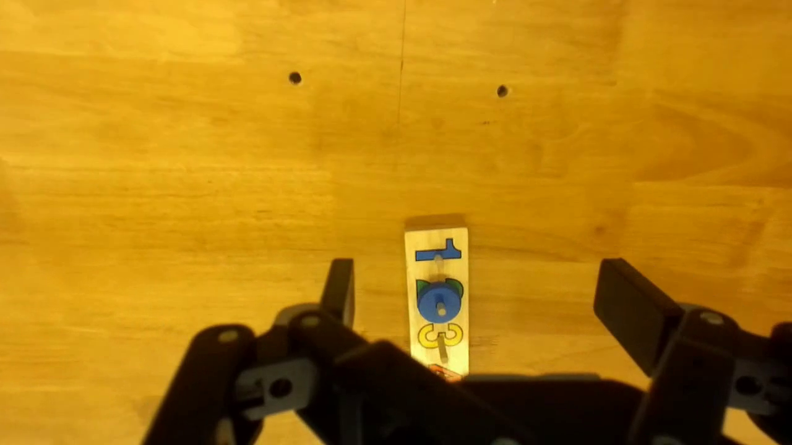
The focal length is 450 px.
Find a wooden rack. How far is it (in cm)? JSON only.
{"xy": [455, 269], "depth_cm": 39.4}
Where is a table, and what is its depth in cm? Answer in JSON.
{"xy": [185, 204], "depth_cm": 37.5}
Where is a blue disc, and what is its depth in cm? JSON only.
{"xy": [435, 297], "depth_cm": 39.2}
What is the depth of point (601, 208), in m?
0.39
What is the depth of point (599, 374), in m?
0.45
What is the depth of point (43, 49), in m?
0.33
